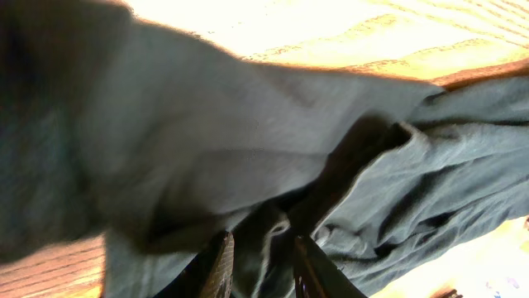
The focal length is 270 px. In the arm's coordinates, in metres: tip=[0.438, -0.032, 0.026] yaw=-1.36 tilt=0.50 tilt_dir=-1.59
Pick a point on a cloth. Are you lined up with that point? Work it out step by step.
Cloth: pixel (164, 135)
Going straight down, the gripper lands at: (230, 191)
Gap right in the picture: about -0.022 m
Gap up in the picture: about 0.033 m
Picture right, in the arm's axes = (cos(yaw), sin(yaw)) = (cos(-1.36), sin(-1.36)) = (0.209, -0.978)
Picture up, in the arm's axes = (-sin(yaw), cos(yaw)) = (0.978, 0.209)
Move = gap right * picture right + gap up * picture up = -0.022 * (0.209, -0.978) + 0.033 * (0.978, 0.209) = (0.028, 0.028) m
New position = tip + move = (0.438, -0.032) + (0.028, 0.028) = (0.466, -0.004) m
Length of the move = sqrt(0.028^2 + 0.028^2) = 0.040 m
Lined up (within 0.02 m)? 0.040 >= 0.02, so no
